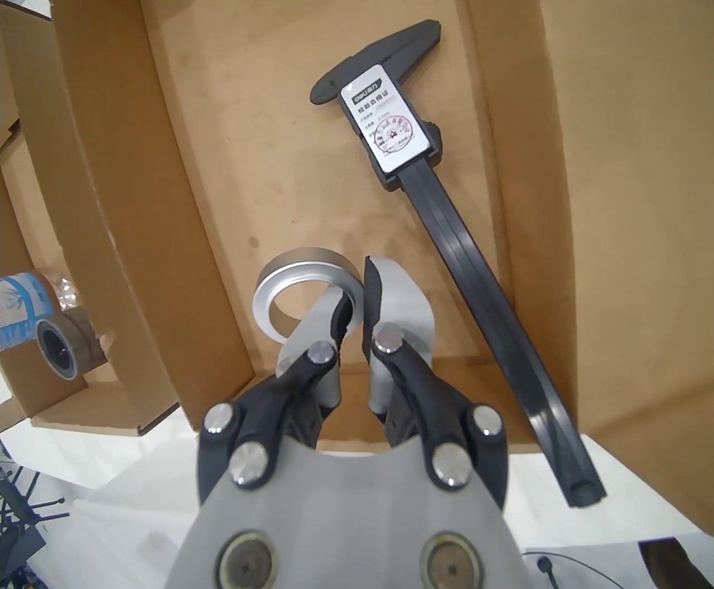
Of the spot at pixel x=115, y=416 and the spot at pixel x=159, y=80, the camera is farther from the spot at pixel x=115, y=416.
Of the spot at pixel x=336, y=241 and the spot at pixel x=452, y=208, the camera is farther from the spot at pixel x=336, y=241.
Of the spot at pixel x=182, y=404 and the spot at pixel x=603, y=244, the camera is farther from the spot at pixel x=182, y=404.
